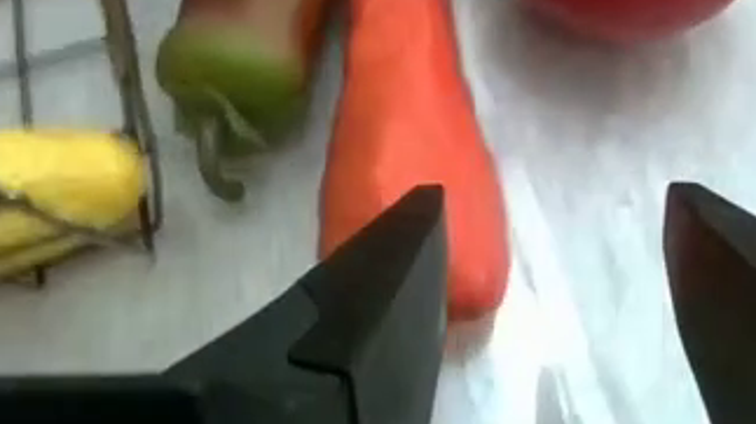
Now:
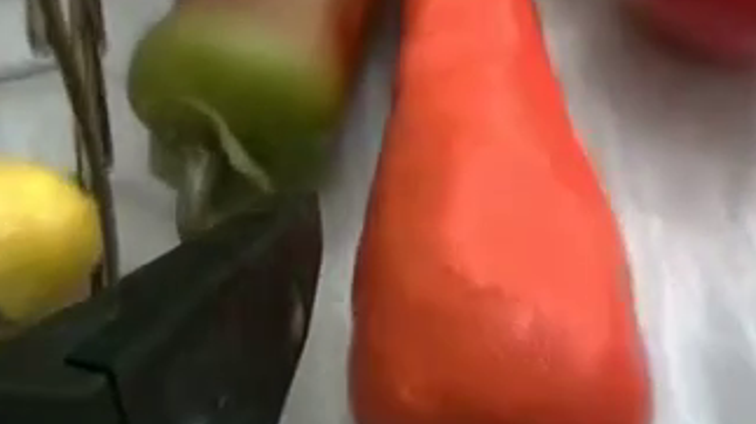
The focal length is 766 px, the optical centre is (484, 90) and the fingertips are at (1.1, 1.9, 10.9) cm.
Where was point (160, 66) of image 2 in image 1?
[178, 61]
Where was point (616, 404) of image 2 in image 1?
[477, 285]
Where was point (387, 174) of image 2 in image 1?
[339, 138]
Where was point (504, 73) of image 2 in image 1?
[422, 64]
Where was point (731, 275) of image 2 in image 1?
[584, 196]
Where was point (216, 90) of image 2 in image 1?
[219, 78]
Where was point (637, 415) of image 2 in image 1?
[497, 288]
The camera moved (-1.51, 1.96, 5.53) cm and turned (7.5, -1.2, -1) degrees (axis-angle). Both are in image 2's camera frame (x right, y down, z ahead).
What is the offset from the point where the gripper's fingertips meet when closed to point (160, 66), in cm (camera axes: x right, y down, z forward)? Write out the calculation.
Same point in image 1: (178, 61)
Lens distortion: small
With the camera's turn undone = (178, 61) rotated by (-7.5, 1.2, 1) degrees = (195, 156)
Shift in y = 156 - 66 = 90 px
Pixels from centre = 156 - 90 = 66 px
Depth = (focal length * move down - pixels from centre * move ahead) / shift = (766 * 1.96 - 66 * 5.53) / 90 = (1501.36 - 364.98) / 90 = 1136.38 / 90 = 12.6 cm
Right of the camera = (x - centre x) * depth / focal length = (160 - 484) * 12.6 / 766 = -5.3 cm
Down from the camera = (y - centre y) * depth / focal length = (66 - 90) * 12.6 / 766 = -0.4 cm
From the fingertips = (right, down, depth) - fingertips = (-5.3, -0.4, 12.6) - (1.1, 1.9, 10.9) = (-6.4, -2.3, 1.7) cm
Is that point where the fingertips would close? no
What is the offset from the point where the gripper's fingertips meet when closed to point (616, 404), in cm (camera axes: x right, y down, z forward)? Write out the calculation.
Same point in image 1: (477, 285)
Lens distortion: small
With the camera's turn undone = (477, 285) rotated by (-7.5, 1.2, 1) degrees = (489, 396)
Shift in x = 489 - 616 = -127 px
Pixels from centre = 489 - 484 = 5 px
Depth = (focal length * move right - pixels from centre * move ahead) / shift = (766 * (-1.51) - 5 * 5.53) / (-127) = (-1156.66 - 27.65) / (-127) = -1184.31 / (-127) = 9.3 cm
Right of the camera = (x - centre x) * depth / focal length = (616 - 484) * 9.3 / 766 = 1.6 cm
Down from the camera = (y - centre y) * depth / focal length = (404 - 90) * 9.3 / 766 = 3.8 cm
From the fingertips = (right, down, depth) - fingertips = (1.6, 3.8, 9.3) - (1.1, 1.9, 10.9) = (0.5, 1.9, -1.6) cm
Is that point where the fingertips would close? maybe
